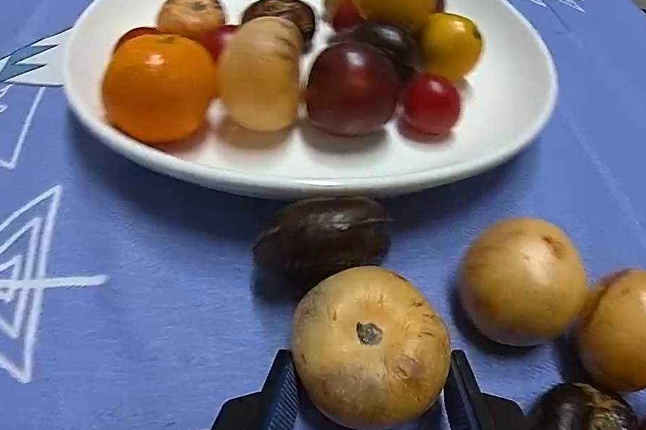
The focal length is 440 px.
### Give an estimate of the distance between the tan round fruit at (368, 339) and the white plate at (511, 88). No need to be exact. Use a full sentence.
distance from the tan round fruit at (368, 339) to the white plate at (511, 88) is roughly 0.17 m

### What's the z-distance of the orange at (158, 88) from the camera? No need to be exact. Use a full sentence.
In this image, the depth of the orange at (158, 88) is roughly 0.14 m.

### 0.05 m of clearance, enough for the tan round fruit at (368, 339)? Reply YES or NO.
YES.

